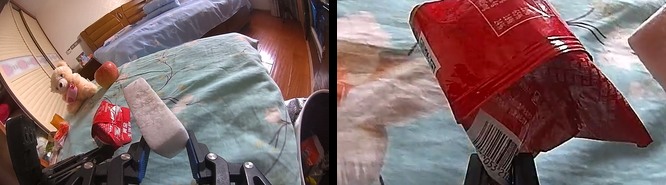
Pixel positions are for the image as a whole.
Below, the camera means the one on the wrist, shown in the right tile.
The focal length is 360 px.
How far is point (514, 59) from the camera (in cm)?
10.3
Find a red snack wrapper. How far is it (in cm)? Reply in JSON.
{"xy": [514, 70], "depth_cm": 10.2}
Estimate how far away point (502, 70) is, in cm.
10.3
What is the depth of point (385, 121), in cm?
15.5
